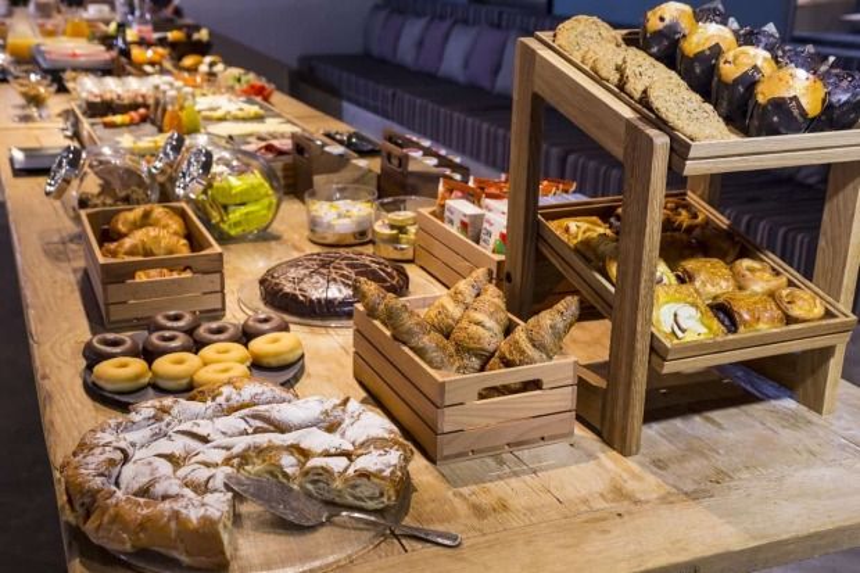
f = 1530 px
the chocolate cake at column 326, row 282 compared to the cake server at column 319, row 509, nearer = cake server
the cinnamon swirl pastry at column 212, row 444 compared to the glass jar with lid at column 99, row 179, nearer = cinnamon swirl pastry
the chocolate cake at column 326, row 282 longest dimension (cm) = 20
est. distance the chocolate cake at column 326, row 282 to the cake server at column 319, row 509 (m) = 0.56
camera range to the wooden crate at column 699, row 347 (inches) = 65
